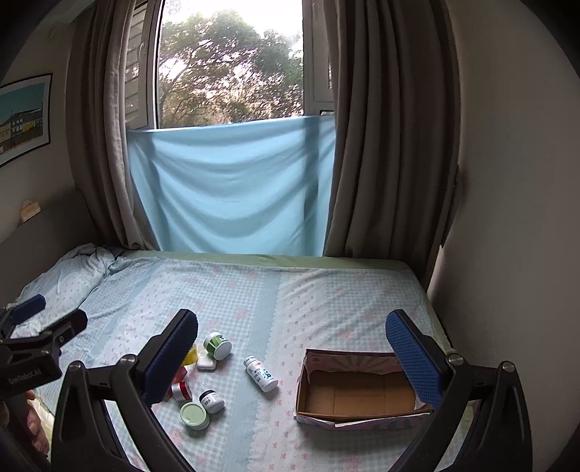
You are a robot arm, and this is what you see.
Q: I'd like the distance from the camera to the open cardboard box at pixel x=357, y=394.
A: 0.466 m.
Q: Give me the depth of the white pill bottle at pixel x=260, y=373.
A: Around 0.504 m.
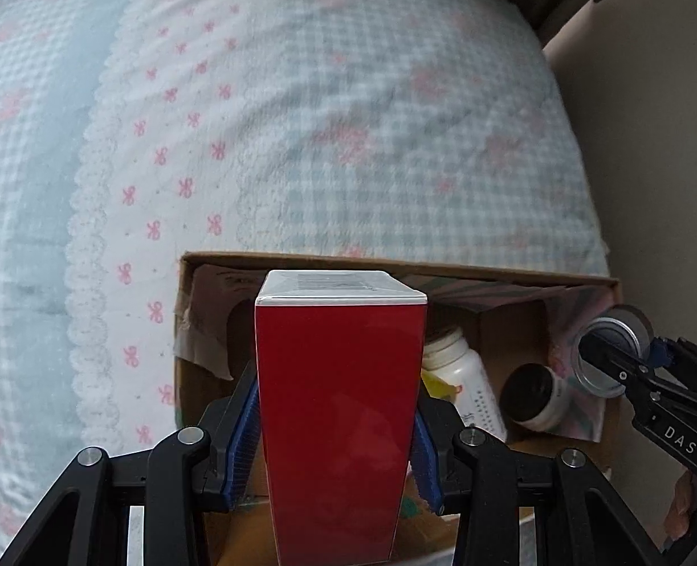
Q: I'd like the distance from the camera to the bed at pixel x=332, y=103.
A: 0.283 m.
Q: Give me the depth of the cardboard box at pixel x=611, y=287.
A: Around 0.229 m.
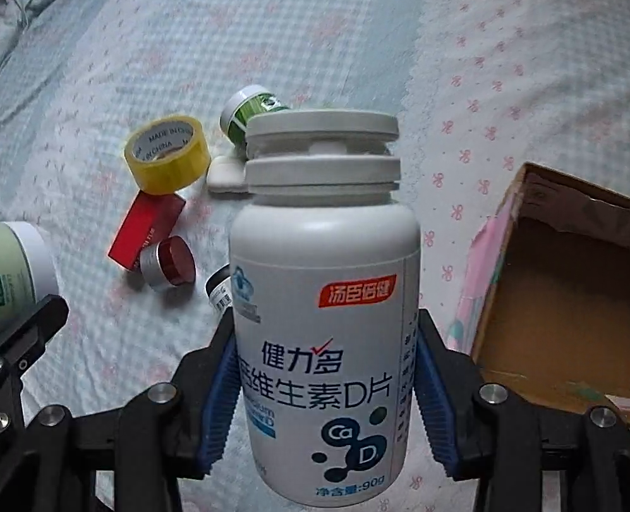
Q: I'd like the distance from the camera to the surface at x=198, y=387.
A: 0.084 m.
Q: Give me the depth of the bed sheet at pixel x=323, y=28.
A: Around 0.429 m.
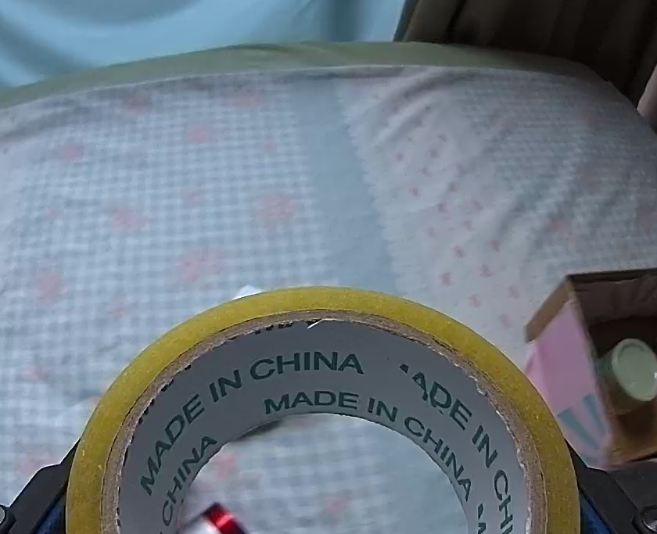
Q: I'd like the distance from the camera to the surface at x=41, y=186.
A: 0.520 m.
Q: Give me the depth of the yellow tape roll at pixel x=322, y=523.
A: Around 0.351 m.
